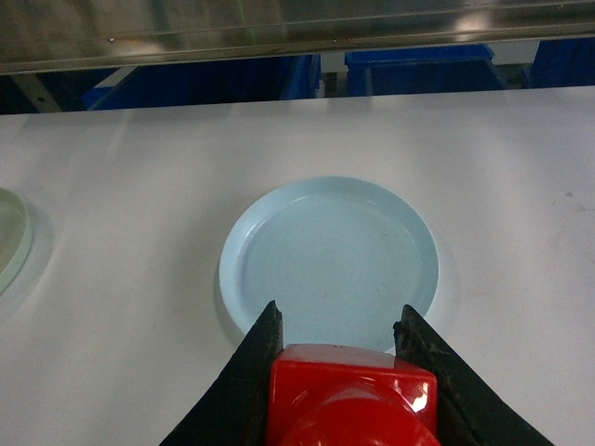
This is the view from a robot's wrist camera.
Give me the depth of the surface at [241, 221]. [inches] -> 13.3
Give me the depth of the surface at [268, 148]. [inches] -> 16.9
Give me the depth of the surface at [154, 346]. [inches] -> 11.7
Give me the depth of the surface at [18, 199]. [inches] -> 15.3
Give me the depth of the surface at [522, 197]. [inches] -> 13.8
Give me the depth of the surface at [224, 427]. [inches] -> 2.4
